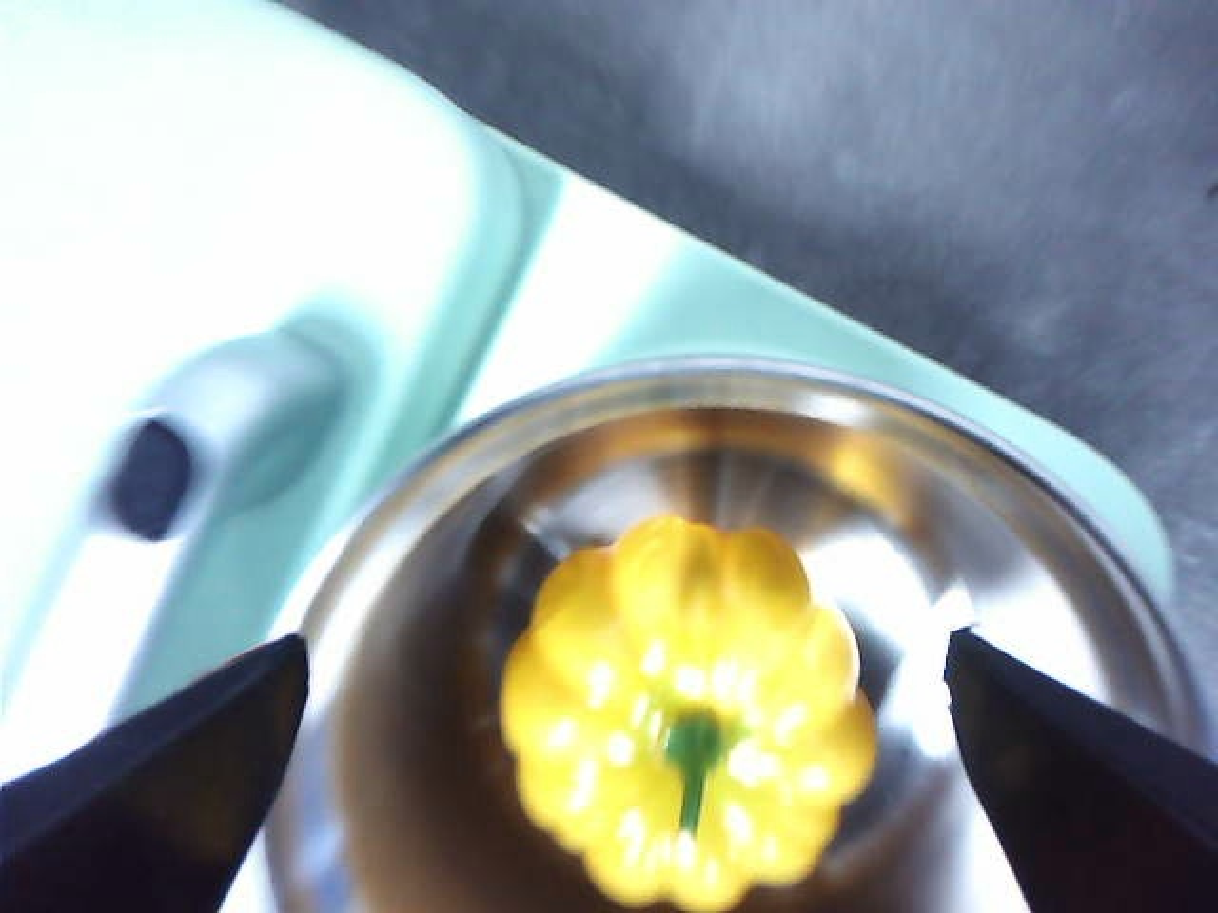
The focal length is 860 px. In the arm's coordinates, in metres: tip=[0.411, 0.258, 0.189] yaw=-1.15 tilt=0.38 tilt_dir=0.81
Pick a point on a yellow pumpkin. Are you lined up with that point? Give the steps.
Yellow pumpkin: at (686, 714)
Going straight down, the gripper lands at: (661, 600)
Offset right in the image ~ 0.006 m
Offset up in the image ~ -0.021 m
Image right, in the arm's axes = (cos(yaw), sin(yaw)) = (cos(-1.15), sin(-1.15)) = (0.408, -0.913)
Image up, in the arm's axes = (-sin(yaw), cos(yaw)) = (0.913, 0.408)
Move = offset right * image right + offset up * image up = 0.006 * (0.408, -0.913) + (-0.021) * (0.913, 0.408) = (-0.017, -0.014) m
New position = tip + move = (0.411, 0.258) + (-0.017, -0.014) = (0.394, 0.244) m
Distance to move = sqrt((-0.017)**2 + (-0.014)**2) = 0.022 m
Lined up (within 0.02 m)? 0.022 >= 0.02, so no
